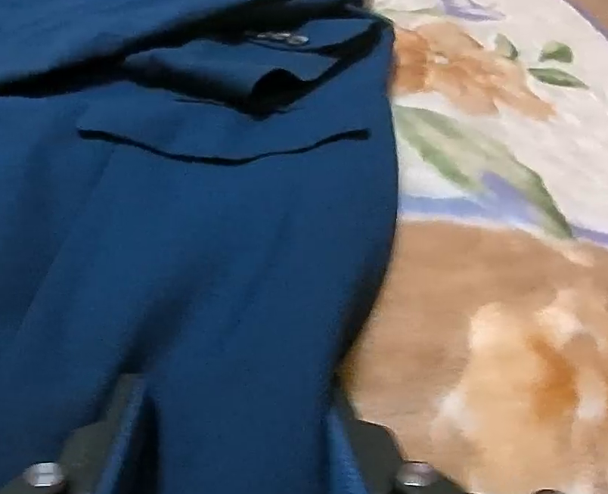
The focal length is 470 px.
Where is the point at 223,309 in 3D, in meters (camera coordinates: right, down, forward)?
(-0.022, 0.017, 0.127)

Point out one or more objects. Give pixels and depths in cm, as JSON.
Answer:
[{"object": "floral blanket", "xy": [580, 236], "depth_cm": 17.2}]

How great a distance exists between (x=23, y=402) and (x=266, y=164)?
12.0cm

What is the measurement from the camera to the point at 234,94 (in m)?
0.211

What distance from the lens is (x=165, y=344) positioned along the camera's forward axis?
0.119 metres

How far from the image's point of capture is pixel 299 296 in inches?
5.09

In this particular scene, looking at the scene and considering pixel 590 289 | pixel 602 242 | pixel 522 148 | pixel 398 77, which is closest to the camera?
pixel 590 289

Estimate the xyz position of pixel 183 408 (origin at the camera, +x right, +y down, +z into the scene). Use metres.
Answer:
(-0.029, 0.040, 0.106)

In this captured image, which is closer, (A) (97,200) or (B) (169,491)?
(B) (169,491)

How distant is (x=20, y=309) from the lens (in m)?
0.119

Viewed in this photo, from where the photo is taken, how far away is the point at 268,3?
0.281m

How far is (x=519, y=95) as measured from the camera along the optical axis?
0.930 ft

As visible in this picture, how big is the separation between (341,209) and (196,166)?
0.061 meters

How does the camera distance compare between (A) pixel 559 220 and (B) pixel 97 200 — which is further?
(A) pixel 559 220

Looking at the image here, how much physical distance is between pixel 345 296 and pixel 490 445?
0.057m

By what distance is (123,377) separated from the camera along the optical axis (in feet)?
0.345

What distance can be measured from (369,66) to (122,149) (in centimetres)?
14.8

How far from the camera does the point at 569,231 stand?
0.173 m
